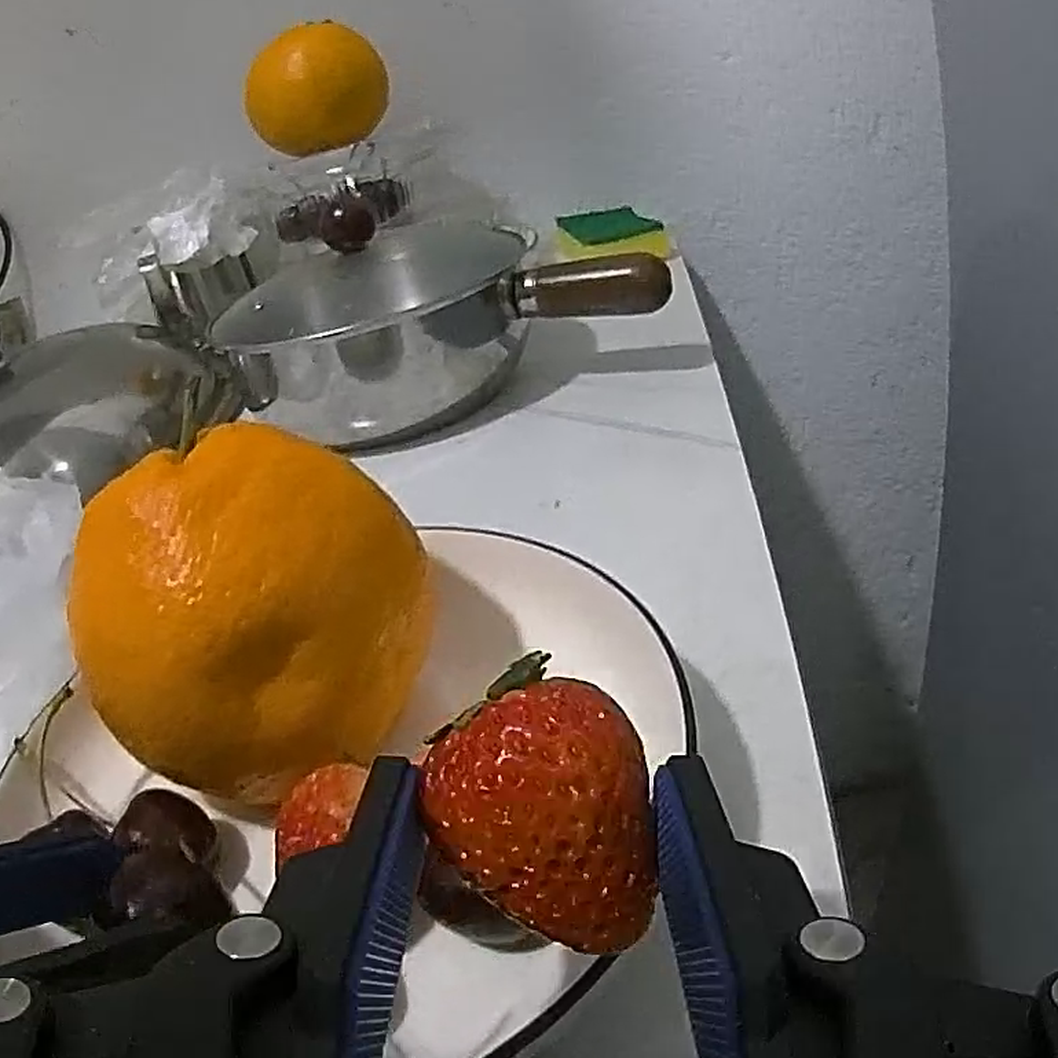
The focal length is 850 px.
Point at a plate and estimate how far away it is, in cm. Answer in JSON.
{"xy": [475, 1006], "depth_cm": 14.7}
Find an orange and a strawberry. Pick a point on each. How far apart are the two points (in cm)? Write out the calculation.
Orange: pixel (253, 596), depth ≈ 16.8 cm
Strawberry: pixel (535, 783), depth ≈ 10.8 cm
Difference in the image plane ≈ 6.2 cm
Depth difference = 16.8 - 10.8 = 6.0 cm
Straight-line distance = √(difference in the image plane² + depth difference²) = √(6.2² + 6.0²) = 8.6 cm
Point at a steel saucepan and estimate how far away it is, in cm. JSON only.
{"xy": [368, 348], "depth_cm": 35.1}
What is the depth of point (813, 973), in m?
0.071
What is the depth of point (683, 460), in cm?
33.1
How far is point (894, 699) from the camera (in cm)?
89.0
